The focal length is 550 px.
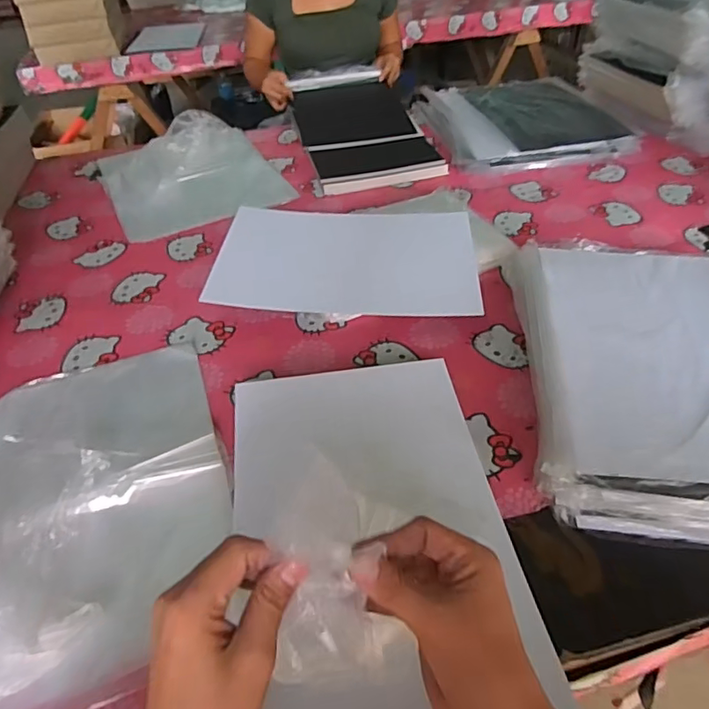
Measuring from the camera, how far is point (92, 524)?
1.853ft

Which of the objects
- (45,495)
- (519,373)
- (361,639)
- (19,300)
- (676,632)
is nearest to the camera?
(361,639)

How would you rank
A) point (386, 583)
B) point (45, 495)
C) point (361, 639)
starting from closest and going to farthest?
point (386, 583)
point (361, 639)
point (45, 495)

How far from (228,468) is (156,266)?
0.46 meters

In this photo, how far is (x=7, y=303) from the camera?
849 millimetres

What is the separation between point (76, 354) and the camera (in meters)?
0.77

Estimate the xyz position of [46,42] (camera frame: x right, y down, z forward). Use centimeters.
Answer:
(-114.0, -115.5, 194.9)

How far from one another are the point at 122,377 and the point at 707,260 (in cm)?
80.5

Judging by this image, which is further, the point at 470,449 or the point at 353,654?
the point at 470,449

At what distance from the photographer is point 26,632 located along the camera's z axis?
0.47 metres

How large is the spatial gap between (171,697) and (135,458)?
0.38 m

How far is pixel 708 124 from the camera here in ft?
3.52

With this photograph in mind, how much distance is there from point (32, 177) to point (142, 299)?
0.62 m

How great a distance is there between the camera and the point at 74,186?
1.18 metres

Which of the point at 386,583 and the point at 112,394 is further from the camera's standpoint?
the point at 112,394

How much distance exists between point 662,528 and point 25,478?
0.64 metres

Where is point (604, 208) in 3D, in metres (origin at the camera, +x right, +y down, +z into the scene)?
(0.452, -0.267, 0.974)

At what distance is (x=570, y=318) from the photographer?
2.175 feet

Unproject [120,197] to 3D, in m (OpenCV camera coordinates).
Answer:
(-0.468, -0.315, 1.076)

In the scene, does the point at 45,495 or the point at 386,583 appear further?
the point at 45,495

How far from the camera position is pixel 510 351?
2.352ft

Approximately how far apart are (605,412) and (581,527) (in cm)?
11.6

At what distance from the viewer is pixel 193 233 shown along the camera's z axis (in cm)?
98.6
